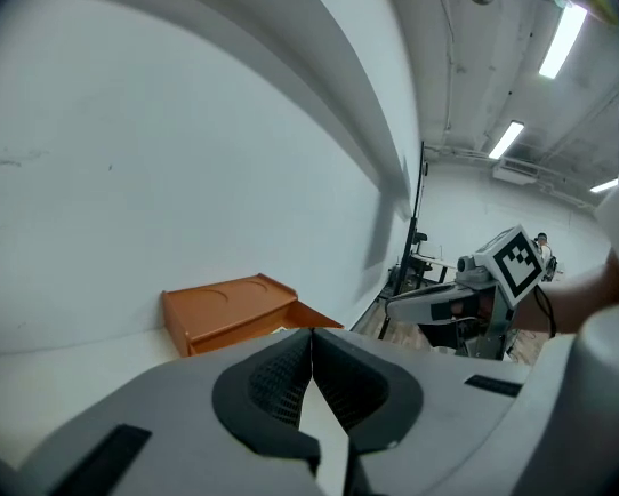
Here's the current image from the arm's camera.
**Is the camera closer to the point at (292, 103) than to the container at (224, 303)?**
no

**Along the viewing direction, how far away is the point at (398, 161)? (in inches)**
around 48.3 in

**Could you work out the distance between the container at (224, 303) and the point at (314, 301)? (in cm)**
around 66.5 cm

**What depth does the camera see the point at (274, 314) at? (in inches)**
around 16.0 in

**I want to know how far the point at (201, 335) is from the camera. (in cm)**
around 25.4 cm

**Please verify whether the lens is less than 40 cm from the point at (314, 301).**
no

